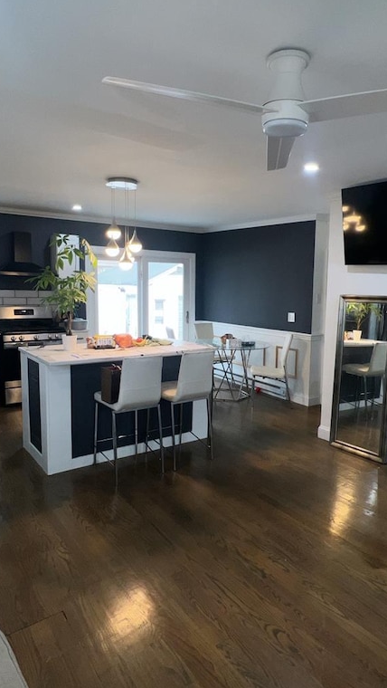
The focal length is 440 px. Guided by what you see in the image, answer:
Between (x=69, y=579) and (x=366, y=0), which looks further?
(x=69, y=579)

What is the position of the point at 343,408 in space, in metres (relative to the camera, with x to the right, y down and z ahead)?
(1.60, 0.69, 4.58)

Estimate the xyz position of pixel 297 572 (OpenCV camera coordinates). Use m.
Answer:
(0.61, 1.33, 2.55)

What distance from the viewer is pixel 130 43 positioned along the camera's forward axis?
181 centimetres

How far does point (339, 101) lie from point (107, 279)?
19.5 ft

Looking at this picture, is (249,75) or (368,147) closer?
(249,75)

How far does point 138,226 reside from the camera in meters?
7.41

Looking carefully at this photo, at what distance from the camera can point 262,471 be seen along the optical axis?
13.1 ft

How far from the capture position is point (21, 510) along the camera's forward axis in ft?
10.7

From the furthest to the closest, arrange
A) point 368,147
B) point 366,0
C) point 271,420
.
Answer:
point 271,420
point 368,147
point 366,0

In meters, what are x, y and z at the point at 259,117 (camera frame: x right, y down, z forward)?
(0.37, -1.27, 2.42)

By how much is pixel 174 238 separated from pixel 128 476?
16.6ft

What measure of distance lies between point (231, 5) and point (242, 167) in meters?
2.09

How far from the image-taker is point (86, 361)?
3.76 meters

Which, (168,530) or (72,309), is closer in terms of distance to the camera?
(168,530)

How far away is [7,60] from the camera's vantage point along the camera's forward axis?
200cm

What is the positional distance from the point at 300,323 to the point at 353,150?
3.44 m

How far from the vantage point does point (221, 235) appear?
7.77 metres

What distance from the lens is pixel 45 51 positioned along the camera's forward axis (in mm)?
1903

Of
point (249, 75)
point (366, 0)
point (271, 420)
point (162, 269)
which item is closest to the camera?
point (366, 0)

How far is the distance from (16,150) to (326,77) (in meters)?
2.44

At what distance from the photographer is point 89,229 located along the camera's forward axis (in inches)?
274

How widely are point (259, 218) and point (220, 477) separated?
4.23m
